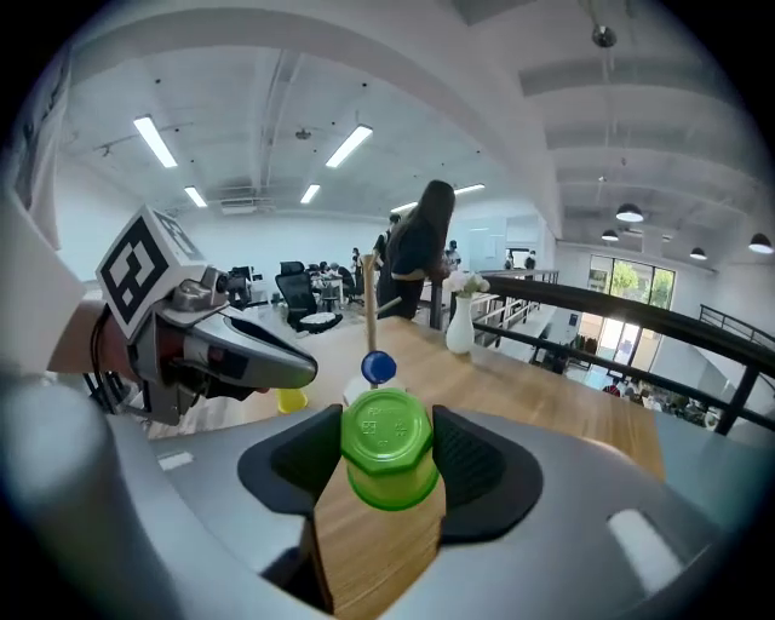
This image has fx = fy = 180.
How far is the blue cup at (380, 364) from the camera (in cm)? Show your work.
Physical size ≈ 6.2 cm
Opposite edges: (366, 379), (389, 356)
Size in the image = sqrt((389 - 366)^2 + (379 - 356)^2) = 33 px
Distance from the camera = focal length * physical size / size in the image = 180 * 6.2 / 33 = 33.8 cm
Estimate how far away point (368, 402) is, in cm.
9.6
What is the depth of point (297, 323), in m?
1.96
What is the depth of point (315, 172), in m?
3.80
